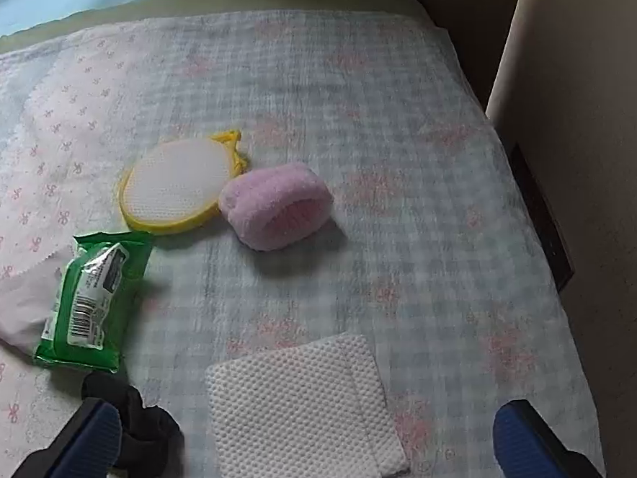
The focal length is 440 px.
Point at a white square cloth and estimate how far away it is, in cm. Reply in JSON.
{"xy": [303, 425], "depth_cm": 26.5}
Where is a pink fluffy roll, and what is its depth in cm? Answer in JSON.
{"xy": [278, 206], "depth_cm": 30.0}
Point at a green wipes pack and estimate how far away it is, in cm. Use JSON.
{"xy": [94, 300], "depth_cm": 27.5}
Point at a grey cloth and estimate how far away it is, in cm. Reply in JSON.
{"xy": [15, 302], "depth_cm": 31.3}
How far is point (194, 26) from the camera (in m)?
0.515
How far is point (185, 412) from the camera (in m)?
0.273
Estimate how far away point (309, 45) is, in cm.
47.8
